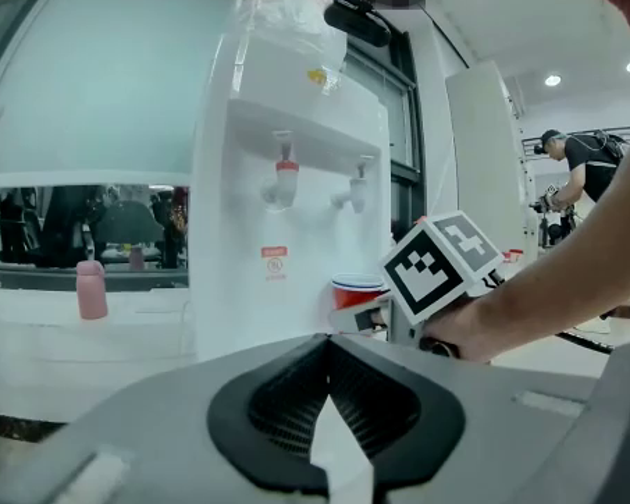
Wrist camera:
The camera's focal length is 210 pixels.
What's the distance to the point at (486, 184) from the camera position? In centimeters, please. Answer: 108.9 centimeters from the camera.
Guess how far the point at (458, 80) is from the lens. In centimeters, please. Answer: Close to 109.0 centimeters.
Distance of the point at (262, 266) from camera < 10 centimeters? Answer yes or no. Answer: No.
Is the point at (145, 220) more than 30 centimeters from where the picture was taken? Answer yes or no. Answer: Yes.
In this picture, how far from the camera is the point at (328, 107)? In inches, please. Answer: That's 9.5 inches.
